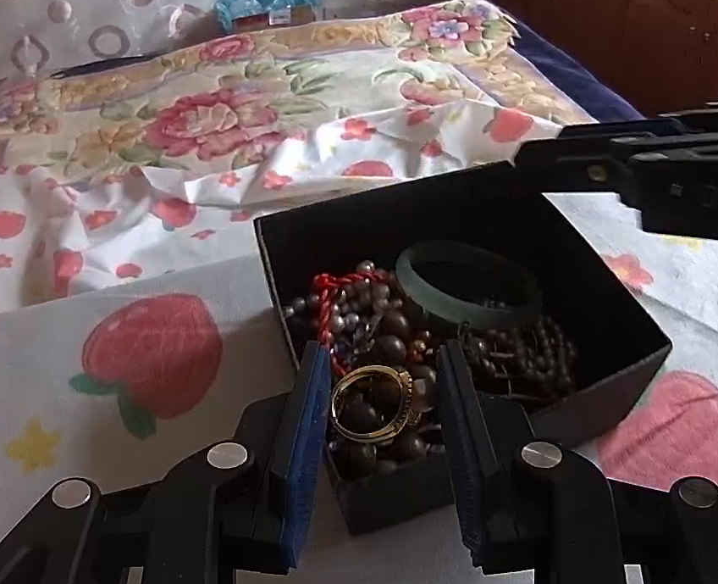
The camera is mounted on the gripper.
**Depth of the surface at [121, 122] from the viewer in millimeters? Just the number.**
971

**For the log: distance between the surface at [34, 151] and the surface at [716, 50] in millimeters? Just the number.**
1662

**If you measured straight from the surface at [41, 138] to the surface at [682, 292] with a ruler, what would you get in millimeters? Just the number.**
1106

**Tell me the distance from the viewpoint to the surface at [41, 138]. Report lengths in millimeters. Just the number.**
902

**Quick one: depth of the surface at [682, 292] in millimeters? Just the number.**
250

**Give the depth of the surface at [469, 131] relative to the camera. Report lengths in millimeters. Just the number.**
787

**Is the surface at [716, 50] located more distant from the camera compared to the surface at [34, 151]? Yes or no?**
Yes.

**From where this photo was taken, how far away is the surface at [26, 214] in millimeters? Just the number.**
725

